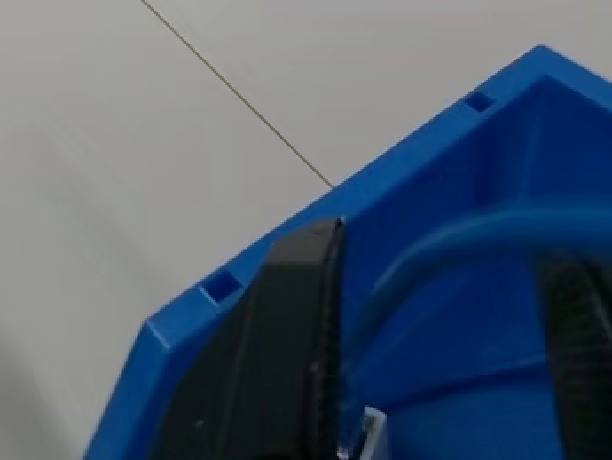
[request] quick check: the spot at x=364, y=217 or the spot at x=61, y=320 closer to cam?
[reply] The spot at x=364, y=217
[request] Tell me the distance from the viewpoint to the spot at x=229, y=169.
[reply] 313 mm
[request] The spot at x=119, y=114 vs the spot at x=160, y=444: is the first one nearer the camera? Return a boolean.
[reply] False
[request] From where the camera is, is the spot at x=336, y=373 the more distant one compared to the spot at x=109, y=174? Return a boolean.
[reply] False
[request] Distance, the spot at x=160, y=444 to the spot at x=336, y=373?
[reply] 18 mm
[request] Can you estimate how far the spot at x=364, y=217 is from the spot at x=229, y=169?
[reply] 156 mm
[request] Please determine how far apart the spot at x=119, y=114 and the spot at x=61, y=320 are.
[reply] 110 mm
